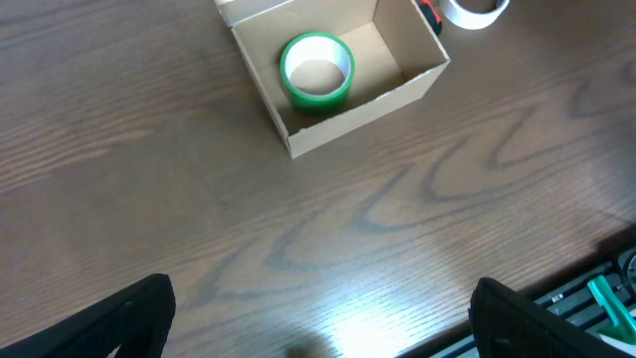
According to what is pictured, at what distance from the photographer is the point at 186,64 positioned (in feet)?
1.427

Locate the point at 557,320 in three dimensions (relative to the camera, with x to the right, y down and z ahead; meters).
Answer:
(0.050, 0.030, 0.068)

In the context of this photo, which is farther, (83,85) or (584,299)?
(83,85)

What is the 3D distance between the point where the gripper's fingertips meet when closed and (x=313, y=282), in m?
0.310

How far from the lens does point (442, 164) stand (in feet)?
1.372

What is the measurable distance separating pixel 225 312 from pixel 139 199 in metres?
0.177

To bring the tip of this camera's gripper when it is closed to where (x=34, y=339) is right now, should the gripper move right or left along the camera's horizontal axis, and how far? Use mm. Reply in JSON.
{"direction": "left", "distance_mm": 51}

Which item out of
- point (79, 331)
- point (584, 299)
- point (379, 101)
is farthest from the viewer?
point (584, 299)

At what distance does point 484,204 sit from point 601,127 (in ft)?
0.653

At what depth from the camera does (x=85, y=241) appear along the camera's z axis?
0.395 metres

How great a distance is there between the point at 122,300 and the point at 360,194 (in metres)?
0.349

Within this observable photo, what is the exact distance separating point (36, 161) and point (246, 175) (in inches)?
10.70

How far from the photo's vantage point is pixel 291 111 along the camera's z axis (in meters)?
0.426

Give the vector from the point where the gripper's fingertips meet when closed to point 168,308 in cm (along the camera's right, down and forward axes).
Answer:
(-4.5, 0.5, 0.1)

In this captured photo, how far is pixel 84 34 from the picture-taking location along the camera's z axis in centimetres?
44.0

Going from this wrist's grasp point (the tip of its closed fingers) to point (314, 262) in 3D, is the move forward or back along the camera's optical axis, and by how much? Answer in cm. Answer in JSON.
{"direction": "forward", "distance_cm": 30.0}

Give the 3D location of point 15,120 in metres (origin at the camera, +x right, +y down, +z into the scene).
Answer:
(-0.399, -0.076, 0.418)

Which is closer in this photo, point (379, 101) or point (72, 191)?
point (379, 101)

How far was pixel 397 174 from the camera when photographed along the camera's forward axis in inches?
16.34

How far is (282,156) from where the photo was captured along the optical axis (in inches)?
16.39

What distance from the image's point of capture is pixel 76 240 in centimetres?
39.5

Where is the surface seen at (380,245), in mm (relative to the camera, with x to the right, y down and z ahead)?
(74, 81, 400)

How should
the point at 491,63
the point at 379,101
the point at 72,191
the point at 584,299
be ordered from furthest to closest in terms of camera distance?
the point at 491,63, the point at 72,191, the point at 584,299, the point at 379,101

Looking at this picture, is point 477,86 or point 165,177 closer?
point 165,177

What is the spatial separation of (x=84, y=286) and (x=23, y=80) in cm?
28.9

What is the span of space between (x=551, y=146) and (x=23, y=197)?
0.684m

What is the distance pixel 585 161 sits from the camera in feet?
1.386
